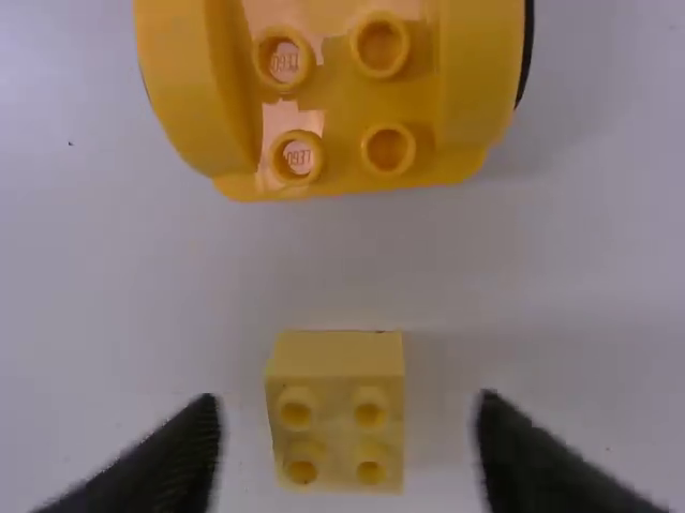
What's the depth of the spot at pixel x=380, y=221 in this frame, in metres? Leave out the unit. 0.10
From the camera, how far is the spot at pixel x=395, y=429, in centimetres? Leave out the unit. 9
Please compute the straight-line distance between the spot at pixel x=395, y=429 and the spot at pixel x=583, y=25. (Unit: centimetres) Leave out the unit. 9
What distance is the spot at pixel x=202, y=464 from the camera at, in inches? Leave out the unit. 4
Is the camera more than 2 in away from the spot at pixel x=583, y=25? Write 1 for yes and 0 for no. 1
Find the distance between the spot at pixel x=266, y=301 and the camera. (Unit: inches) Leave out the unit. 4
